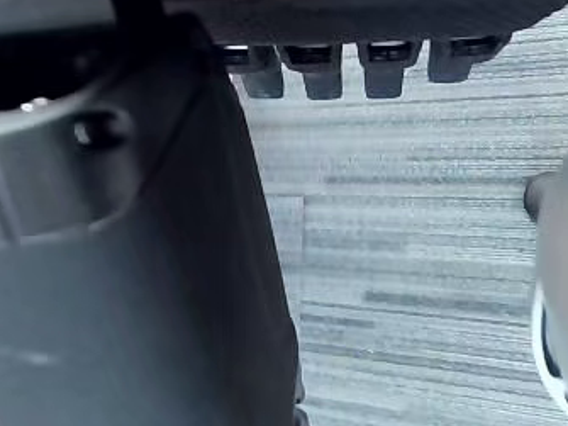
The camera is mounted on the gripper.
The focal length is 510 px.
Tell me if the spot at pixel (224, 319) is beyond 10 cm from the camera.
No.
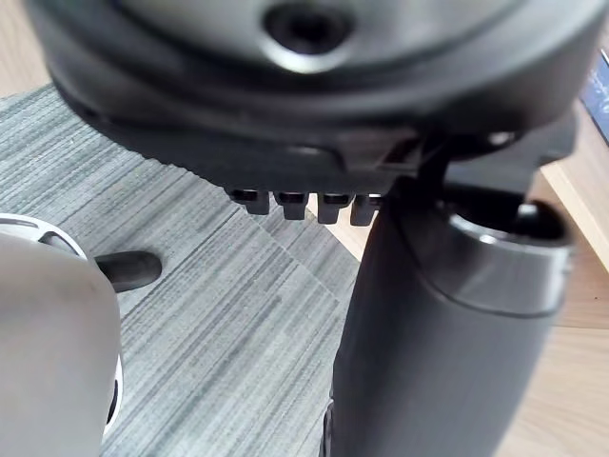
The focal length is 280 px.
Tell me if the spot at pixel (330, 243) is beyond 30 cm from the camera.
Yes.
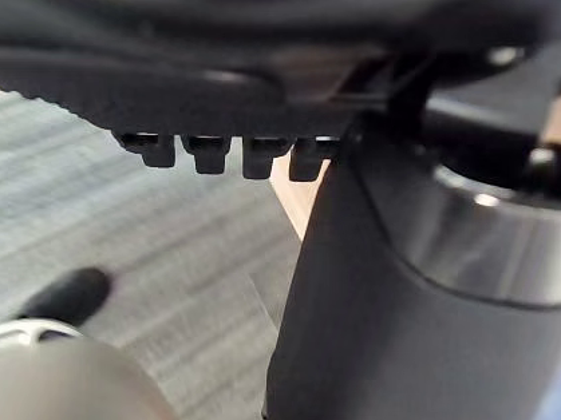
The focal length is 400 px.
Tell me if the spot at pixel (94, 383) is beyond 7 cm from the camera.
Yes.
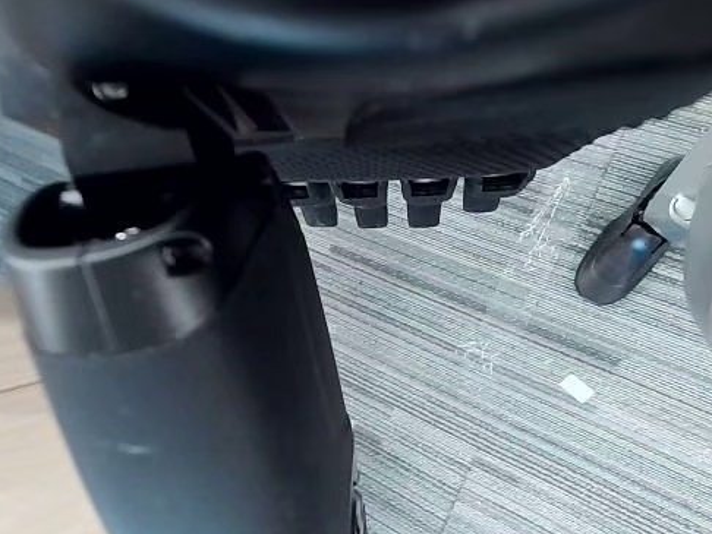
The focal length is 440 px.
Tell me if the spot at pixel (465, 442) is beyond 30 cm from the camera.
Yes.
